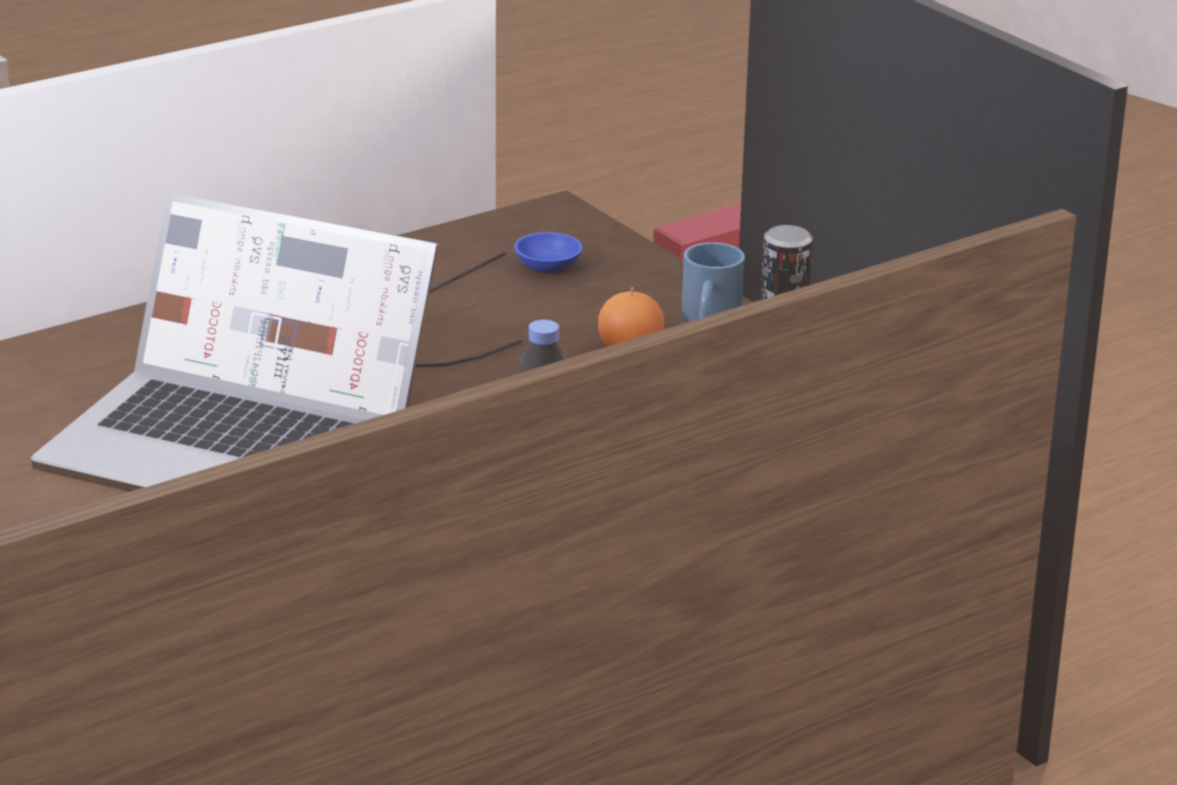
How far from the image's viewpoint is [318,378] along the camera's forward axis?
285.9cm

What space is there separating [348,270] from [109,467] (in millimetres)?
327

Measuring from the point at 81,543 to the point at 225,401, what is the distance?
75.6 centimetres

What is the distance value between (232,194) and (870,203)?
0.790 m

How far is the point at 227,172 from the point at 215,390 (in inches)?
19.87

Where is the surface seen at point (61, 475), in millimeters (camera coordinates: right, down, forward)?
(-535, 84, 2751)

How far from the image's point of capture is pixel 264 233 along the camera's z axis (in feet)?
9.459

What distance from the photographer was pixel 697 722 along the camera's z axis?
8.637ft

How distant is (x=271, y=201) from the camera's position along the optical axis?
132.85 inches

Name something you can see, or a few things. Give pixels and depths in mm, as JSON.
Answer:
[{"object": "mug", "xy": [711, 279], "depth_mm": 2978}, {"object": "laptop", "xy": [253, 344], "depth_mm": 2884}]

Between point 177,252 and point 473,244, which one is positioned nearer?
point 177,252

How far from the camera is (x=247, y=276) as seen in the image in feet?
9.476

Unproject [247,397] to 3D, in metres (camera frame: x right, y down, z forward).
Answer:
(-0.362, 0.005, 2.880)

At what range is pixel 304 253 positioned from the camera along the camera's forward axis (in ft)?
9.406

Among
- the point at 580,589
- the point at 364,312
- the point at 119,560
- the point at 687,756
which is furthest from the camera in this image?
the point at 364,312

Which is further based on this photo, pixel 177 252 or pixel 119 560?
pixel 177 252

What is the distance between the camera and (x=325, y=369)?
2.856 metres

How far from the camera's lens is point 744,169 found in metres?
3.579
